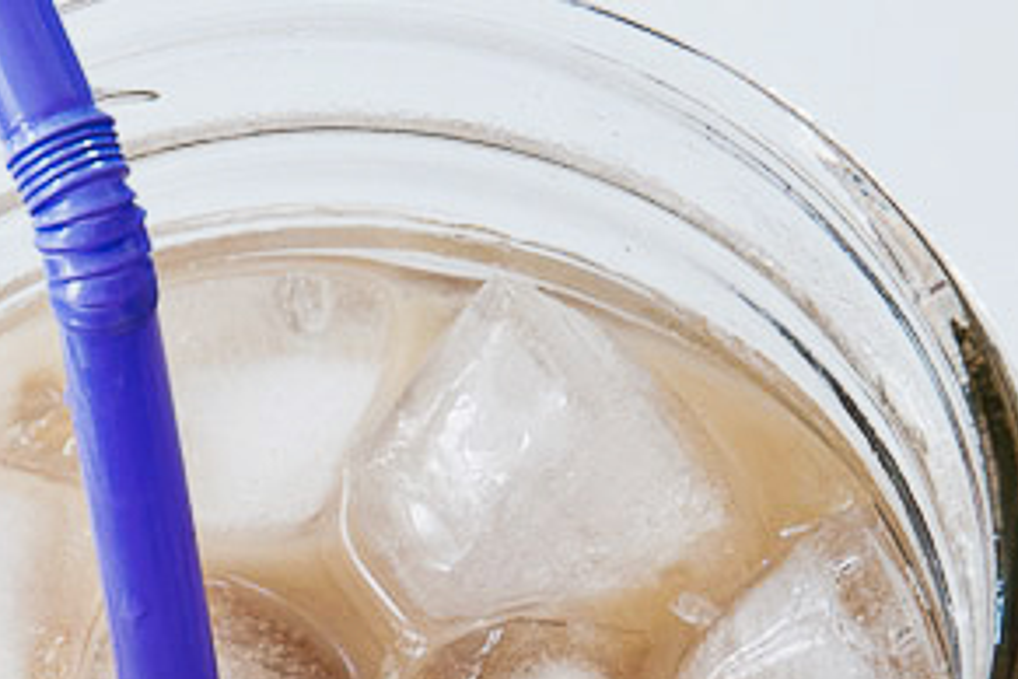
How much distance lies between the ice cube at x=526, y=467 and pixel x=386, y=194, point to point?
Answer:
0.025 m
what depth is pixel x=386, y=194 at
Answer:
0.369 m
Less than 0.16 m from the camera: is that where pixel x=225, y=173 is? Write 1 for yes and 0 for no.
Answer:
0
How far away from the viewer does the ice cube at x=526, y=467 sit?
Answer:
0.355 m
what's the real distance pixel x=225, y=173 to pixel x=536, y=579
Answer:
0.037 m
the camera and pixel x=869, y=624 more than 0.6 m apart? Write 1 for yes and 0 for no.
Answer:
0
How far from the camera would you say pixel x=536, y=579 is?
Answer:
0.353 m
